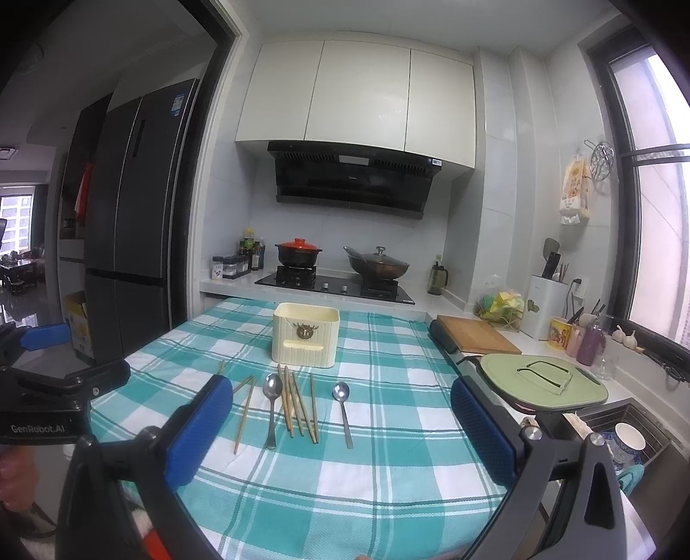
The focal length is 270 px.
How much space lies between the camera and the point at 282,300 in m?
1.088

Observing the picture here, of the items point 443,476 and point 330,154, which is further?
point 330,154

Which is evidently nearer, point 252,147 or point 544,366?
point 544,366

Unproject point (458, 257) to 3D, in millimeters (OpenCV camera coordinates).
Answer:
(626, -215, 1298)

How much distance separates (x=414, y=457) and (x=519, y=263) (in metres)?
1.010

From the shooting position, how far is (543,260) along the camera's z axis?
0.898m

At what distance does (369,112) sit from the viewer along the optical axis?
41.88 inches

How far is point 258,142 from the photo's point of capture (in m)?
1.155

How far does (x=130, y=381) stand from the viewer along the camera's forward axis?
40.8cm

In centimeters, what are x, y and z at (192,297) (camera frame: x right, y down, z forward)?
(-65.8, 0.0, 104.9)

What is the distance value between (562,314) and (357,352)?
0.851 m

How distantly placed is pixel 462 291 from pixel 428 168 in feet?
2.062

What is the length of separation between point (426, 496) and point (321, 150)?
1.325 meters

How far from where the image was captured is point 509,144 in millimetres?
939

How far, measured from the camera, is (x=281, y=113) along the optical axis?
1.081m

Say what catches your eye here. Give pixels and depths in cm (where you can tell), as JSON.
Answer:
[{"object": "larger metal spoon", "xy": [272, 401], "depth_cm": 47.1}, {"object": "teal checked tablecloth", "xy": [388, 474], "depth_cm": 32.4}, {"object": "cream utensil holder", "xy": [306, 336], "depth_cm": 61.0}, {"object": "sink", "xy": [655, 437]}, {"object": "smaller metal spoon", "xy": [341, 397], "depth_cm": 51.0}]

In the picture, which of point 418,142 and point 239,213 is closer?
point 418,142

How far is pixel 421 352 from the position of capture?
0.790m
